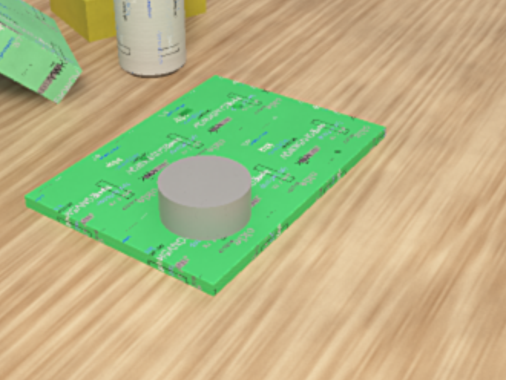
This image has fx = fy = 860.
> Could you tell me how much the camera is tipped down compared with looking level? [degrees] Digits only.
34
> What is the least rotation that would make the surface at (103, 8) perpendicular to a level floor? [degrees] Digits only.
0
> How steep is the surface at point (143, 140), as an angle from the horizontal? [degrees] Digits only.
0
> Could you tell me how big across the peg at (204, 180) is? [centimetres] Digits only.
5.3
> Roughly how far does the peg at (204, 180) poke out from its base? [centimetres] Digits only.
2.2
